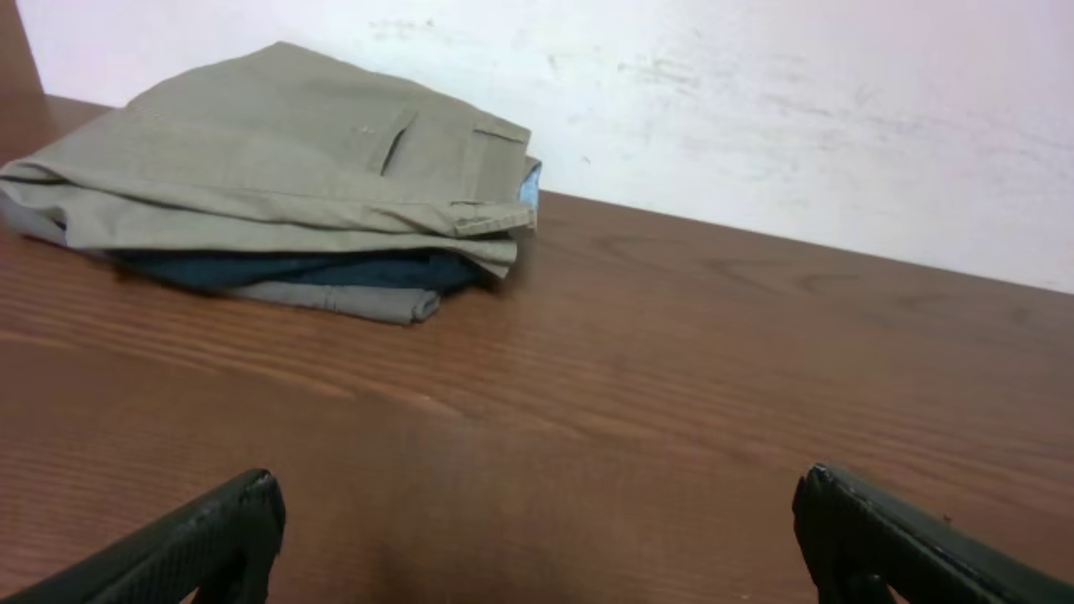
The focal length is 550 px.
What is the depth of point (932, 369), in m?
0.446
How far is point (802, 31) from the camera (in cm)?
50.3
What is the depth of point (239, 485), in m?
0.082
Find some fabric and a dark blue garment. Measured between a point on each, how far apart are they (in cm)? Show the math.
Fabric: pixel (400, 307), depth ≈ 36.5 cm
Dark blue garment: pixel (408, 269), depth ≈ 36.6 cm
Difference in the image plane ≈ 2.6 cm
Depth difference = 36.6 - 36.5 = 0.1 cm
Straight-line distance = √(difference in the image plane² + depth difference²) = √(2.6² + 0.1²) = 2.6 cm
